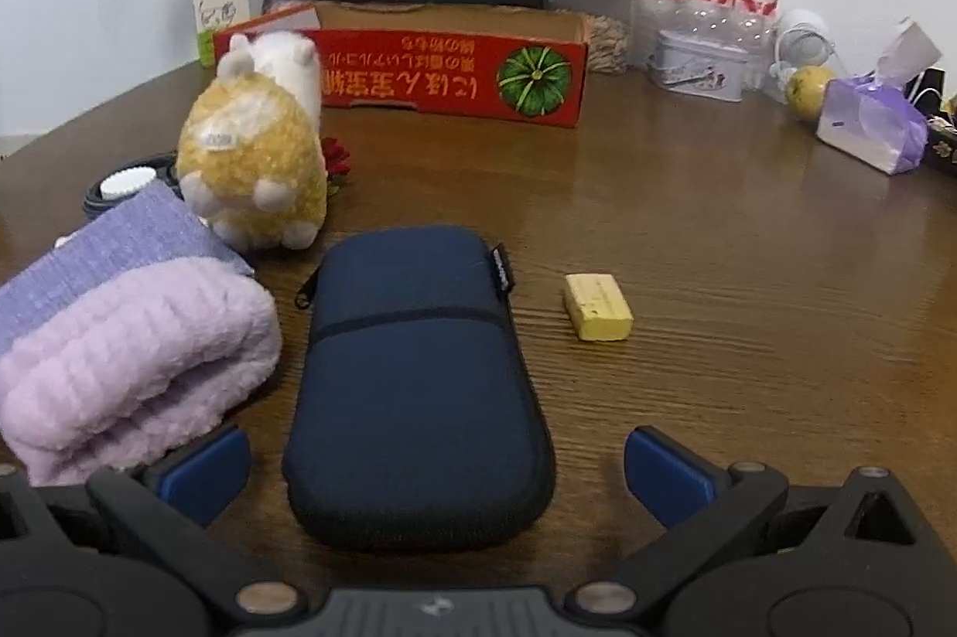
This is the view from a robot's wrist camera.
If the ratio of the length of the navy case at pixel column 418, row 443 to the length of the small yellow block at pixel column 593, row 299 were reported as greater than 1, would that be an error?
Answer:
No
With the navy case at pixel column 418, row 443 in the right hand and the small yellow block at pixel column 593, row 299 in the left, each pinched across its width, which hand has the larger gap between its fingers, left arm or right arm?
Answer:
Right arm
